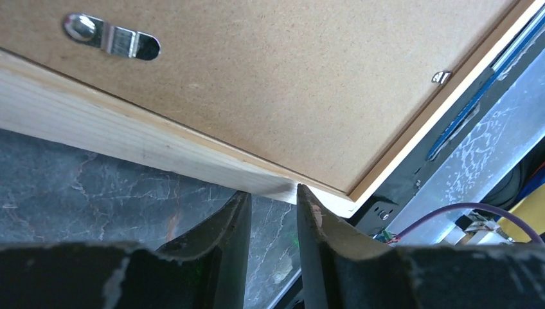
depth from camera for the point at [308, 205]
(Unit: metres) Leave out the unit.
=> 0.109
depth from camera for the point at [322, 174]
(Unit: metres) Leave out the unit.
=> 0.191
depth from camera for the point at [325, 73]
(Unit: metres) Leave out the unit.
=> 0.137
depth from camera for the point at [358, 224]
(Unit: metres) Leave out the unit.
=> 0.279
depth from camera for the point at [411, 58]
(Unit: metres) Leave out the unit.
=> 0.166
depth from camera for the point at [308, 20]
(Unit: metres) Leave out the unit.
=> 0.115
